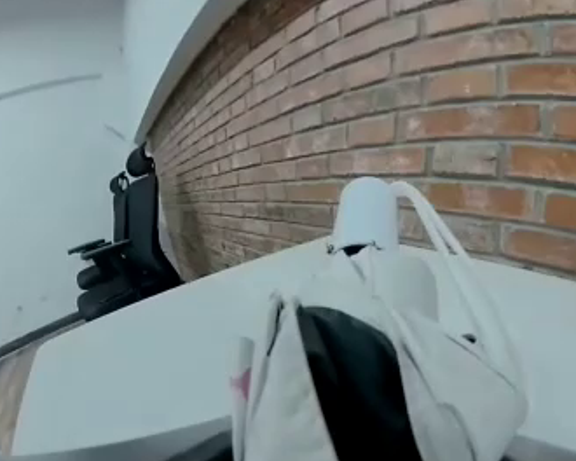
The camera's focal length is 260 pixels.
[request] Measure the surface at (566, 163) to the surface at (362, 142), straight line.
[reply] ~36.1 centimeters.
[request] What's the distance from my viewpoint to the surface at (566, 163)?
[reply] ~23.5 centimeters.
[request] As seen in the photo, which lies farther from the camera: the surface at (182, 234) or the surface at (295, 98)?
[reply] The surface at (182, 234).
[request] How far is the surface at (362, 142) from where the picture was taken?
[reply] ~52.2 centimeters.
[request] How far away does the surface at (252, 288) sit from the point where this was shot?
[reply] ~37.2 centimeters.
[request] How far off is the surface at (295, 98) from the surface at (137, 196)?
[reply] ~133.6 centimeters.
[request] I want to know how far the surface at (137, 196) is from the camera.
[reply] ~160.3 centimeters.
